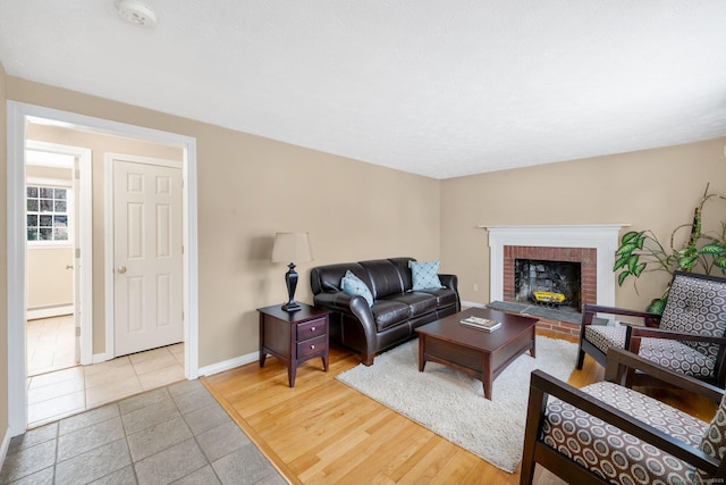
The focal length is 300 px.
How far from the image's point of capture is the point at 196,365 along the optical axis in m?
2.76

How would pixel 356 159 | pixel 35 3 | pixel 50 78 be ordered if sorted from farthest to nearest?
pixel 356 159, pixel 50 78, pixel 35 3

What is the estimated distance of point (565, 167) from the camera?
13.9 ft

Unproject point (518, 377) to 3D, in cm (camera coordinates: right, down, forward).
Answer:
(138, 119, 269)

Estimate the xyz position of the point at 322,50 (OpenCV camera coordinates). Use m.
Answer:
(-0.23, -1.08, 1.71)

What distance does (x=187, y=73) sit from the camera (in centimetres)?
196

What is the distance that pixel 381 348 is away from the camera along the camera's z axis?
3.04 m

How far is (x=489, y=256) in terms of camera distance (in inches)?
196

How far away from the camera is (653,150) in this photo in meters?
3.63

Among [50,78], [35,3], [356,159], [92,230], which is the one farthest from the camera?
[356,159]

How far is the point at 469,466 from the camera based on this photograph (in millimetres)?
1705

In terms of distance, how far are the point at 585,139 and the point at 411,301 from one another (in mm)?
2600

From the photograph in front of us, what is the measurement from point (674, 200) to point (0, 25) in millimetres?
5807

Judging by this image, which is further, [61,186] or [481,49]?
[61,186]

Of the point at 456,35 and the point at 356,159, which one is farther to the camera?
the point at 356,159

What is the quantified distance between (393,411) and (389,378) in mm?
459

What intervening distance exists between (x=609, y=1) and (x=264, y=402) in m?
3.14

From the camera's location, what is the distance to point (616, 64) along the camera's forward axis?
6.06ft

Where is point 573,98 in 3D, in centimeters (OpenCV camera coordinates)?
(160, -110, 231)

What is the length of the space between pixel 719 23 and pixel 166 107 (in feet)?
11.4

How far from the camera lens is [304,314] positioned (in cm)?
281

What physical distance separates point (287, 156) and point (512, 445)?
3.19 meters

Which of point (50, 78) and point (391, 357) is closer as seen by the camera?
point (50, 78)
